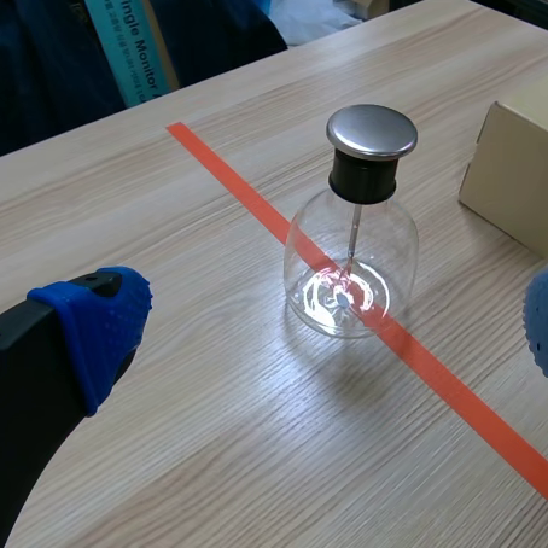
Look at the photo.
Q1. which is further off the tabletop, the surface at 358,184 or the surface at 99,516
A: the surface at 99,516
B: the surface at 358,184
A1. B

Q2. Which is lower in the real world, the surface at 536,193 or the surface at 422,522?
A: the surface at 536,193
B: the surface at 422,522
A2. B

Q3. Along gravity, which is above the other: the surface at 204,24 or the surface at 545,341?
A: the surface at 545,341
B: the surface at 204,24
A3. A

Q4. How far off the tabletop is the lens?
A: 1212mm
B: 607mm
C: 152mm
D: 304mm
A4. D

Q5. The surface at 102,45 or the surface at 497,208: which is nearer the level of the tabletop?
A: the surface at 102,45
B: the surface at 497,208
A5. B

